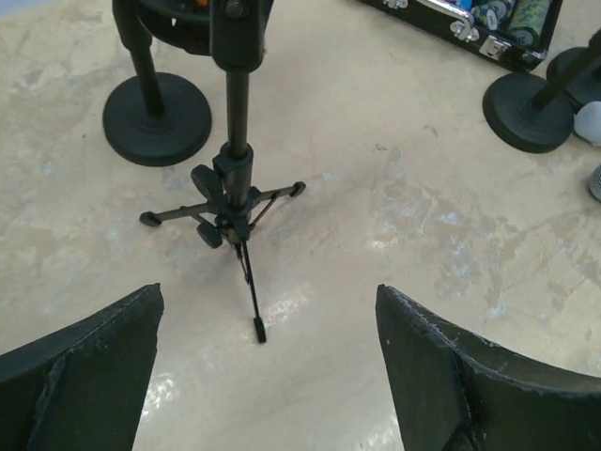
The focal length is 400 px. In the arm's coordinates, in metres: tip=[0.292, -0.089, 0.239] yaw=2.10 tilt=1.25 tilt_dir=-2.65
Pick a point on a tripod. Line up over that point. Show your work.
Tripod: pixel (235, 44)
Spot straight below the gripper: (253, 358)
Error right in the picture ≈ -0.015 m
Error up in the picture ≈ 0.087 m
Picture right, in the arm's axes = (cos(yaw), sin(yaw)) = (cos(2.10), sin(2.10)) = (-0.505, 0.863)
Picture up, in the arm's axes = (-sin(yaw), cos(yaw)) = (-0.863, -0.505)
Move = error right × picture right + error up × picture up = -0.015 × (-0.505, 0.863) + 0.087 × (-0.863, -0.505) = (-0.068, -0.057) m
New position = tip + move = (0.292, -0.089) + (-0.068, -0.057) = (0.224, -0.146) m
Length of the move = √((-0.068)² + (-0.057)²) = 0.089 m
Lined up already (within 0.02 m)? 0.089 ≥ 0.02, so no
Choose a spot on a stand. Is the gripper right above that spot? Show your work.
Stand: pixel (158, 113)
Spot straight below the gripper: (253, 358)
Error right in the picture ≈ -0.104 m
Error up in the picture ≈ 0.231 m
Picture right, in the arm's axes = (cos(yaw), sin(yaw)) = (cos(2.10), sin(2.10)) = (-0.505, 0.863)
Picture up, in the arm's axes = (-sin(yaw), cos(yaw)) = (-0.863, -0.505)
Move = error right × picture right + error up × picture up = -0.104 × (-0.505, 0.863) + 0.231 × (-0.863, -0.505) = (-0.147, -0.206) m
New position = tip + move = (0.292, -0.089) + (-0.147, -0.206) = (0.145, -0.295) m
Length of the move = √((-0.147)² + (-0.206)²) = 0.253 m
Lined up (within 0.02 m)? 0.253 ≥ 0.02, so no
